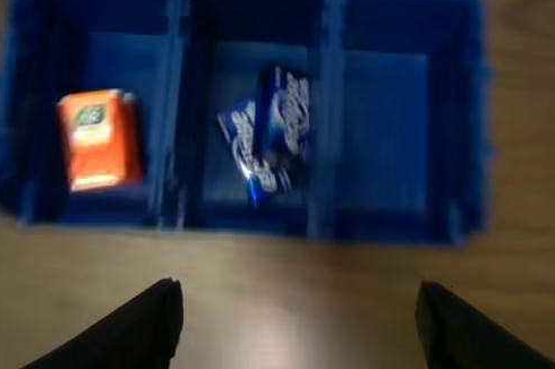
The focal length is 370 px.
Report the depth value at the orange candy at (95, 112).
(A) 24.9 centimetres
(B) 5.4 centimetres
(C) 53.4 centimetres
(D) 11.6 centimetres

(A)

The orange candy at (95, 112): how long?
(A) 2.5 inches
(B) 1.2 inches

(A)

